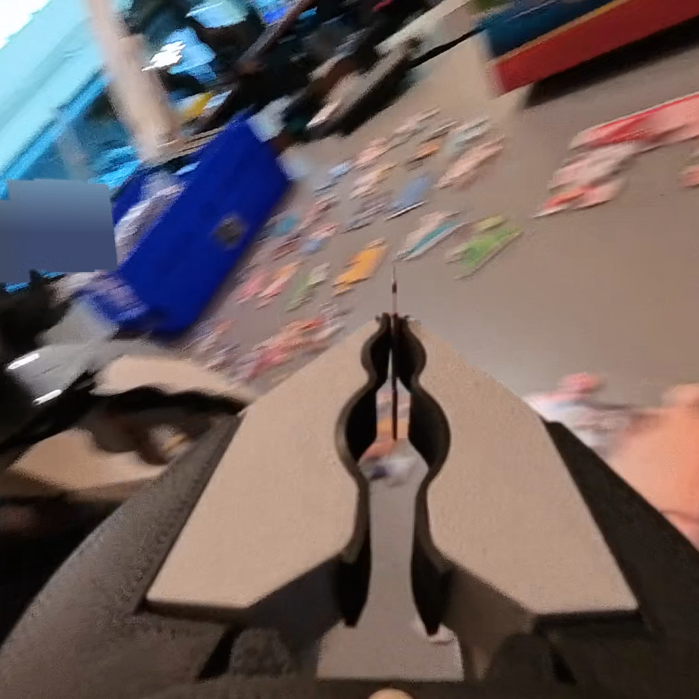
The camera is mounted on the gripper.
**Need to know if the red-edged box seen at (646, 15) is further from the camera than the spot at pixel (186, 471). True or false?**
True

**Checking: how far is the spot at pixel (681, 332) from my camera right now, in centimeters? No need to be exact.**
Around 17 cm

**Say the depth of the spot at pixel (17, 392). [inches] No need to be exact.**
Around 11 in

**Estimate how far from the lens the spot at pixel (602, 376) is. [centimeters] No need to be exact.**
Around 19 cm

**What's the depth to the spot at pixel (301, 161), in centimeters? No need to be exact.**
Around 78 cm

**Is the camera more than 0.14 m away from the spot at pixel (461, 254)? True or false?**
True

